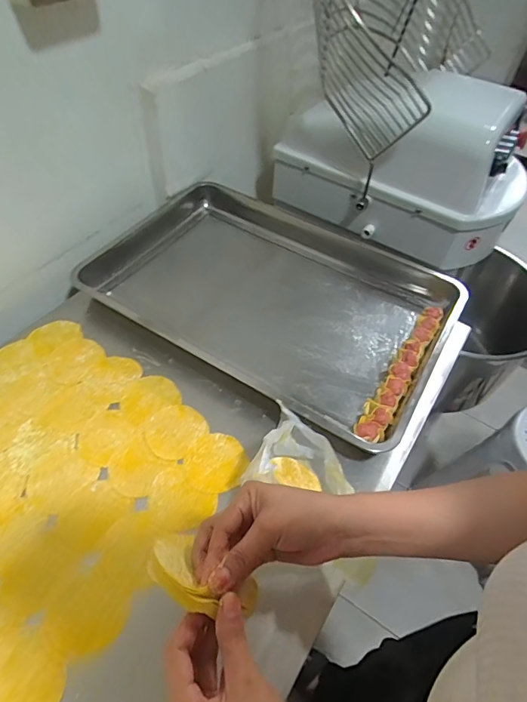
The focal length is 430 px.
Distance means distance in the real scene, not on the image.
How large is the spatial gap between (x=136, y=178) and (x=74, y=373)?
15.68 inches

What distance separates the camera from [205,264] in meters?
0.814

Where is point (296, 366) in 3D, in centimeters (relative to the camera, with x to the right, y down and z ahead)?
(5.2, 2.5, 67.8)

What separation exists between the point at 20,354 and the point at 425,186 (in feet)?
2.662

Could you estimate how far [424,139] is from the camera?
0.718 m

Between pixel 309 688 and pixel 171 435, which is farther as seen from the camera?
pixel 309 688

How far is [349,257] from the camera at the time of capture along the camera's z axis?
820mm

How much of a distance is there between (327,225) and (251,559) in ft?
2.847

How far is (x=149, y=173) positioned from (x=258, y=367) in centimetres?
45.3

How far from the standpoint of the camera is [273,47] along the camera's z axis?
926 millimetres

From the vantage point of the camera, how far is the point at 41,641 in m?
0.439

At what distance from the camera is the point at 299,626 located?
0.453m

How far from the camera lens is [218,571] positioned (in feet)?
1.016

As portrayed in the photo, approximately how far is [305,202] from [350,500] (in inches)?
32.64

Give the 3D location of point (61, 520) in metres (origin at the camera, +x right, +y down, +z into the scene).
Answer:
(-0.243, 0.204, 0.512)

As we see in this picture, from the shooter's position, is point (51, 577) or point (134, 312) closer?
point (51, 577)

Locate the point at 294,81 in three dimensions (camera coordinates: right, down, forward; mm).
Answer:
(75, -648, 1020)

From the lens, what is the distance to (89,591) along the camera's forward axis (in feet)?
1.534

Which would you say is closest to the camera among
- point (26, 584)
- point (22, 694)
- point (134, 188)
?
point (22, 694)

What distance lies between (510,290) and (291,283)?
0.658 metres

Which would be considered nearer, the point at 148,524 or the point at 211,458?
the point at 148,524

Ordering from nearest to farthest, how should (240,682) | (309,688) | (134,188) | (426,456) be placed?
(240,682), (134,188), (309,688), (426,456)

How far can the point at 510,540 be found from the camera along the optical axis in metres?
0.334
